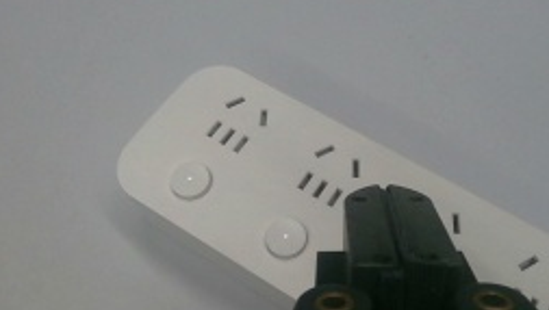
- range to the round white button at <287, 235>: 162 millimeters
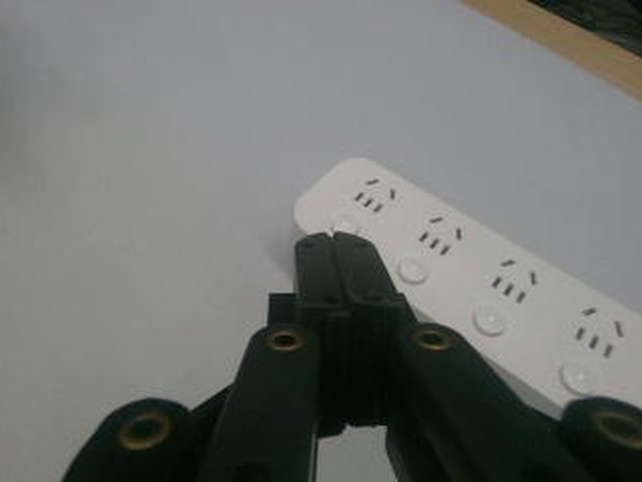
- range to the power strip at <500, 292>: 219 millimeters
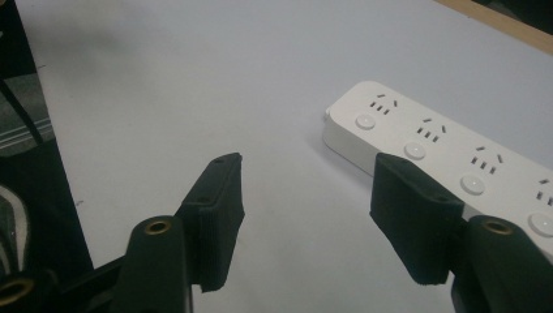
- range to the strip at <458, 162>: 196 millimeters
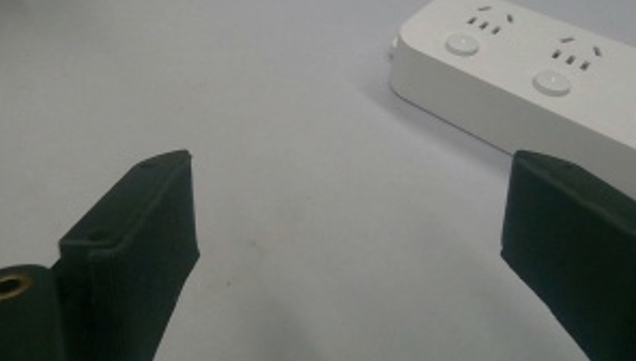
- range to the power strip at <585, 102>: 189 millimeters
